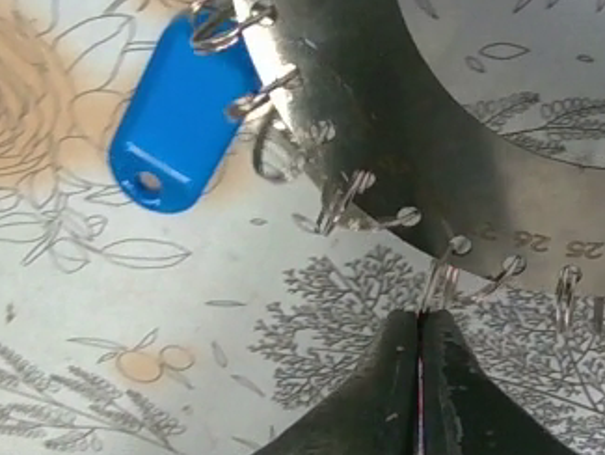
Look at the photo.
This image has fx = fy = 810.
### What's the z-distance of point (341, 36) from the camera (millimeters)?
Looks like 145 mm.

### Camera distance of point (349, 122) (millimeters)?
Depth: 150 mm.

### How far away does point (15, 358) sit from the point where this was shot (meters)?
0.223 m or so.

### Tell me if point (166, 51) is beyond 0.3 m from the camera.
no

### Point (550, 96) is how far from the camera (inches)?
Somewhere near 6.3 in.

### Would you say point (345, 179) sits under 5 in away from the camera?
no

